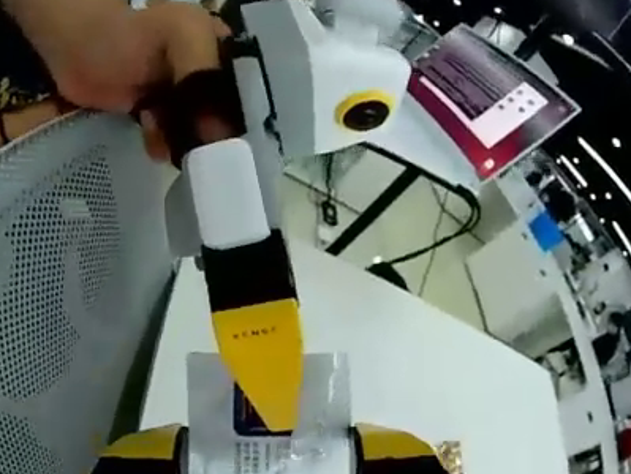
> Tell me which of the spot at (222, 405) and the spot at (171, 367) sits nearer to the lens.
The spot at (222, 405)
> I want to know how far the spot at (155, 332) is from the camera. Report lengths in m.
Approximately 0.272 m
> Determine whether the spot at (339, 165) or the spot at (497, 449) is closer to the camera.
The spot at (497, 449)
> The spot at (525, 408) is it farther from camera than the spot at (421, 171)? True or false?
True
